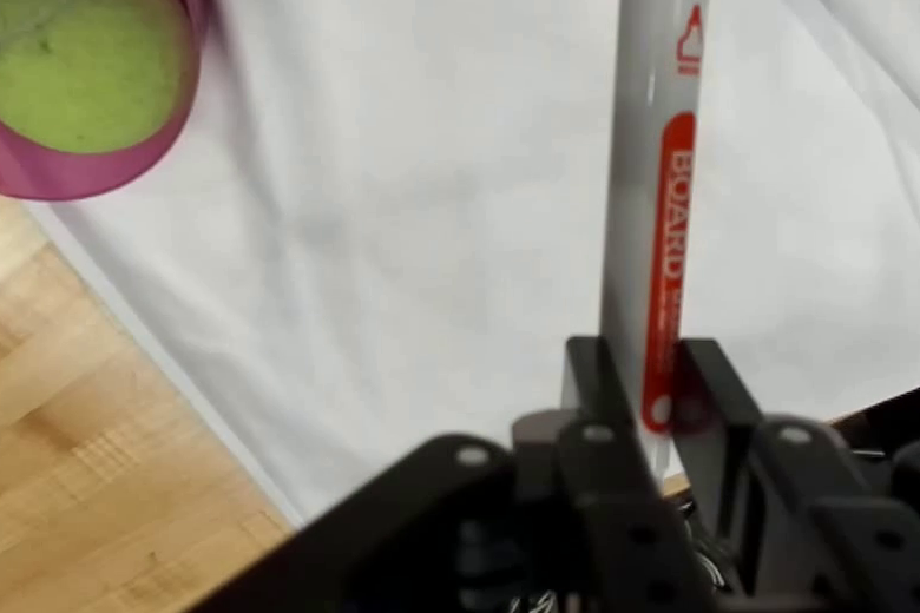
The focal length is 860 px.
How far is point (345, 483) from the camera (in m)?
0.399
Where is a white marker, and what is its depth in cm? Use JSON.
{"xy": [654, 140], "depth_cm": 14.8}
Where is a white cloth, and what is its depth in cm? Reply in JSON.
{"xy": [399, 237], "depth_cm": 33.4}
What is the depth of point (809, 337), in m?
0.348
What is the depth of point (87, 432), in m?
0.397
